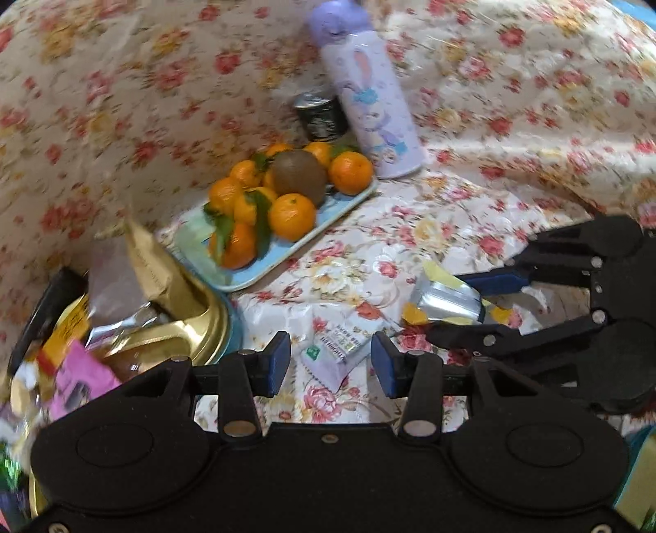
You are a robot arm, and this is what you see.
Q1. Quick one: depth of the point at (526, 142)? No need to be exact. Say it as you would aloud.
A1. twenty-four centimetres

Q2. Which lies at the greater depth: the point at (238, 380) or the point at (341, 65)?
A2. the point at (341, 65)

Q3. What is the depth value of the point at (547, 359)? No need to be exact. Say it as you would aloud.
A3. eleven centimetres

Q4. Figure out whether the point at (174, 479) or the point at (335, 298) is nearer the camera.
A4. the point at (174, 479)

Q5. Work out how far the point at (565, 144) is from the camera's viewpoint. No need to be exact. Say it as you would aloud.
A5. twenty-one centimetres

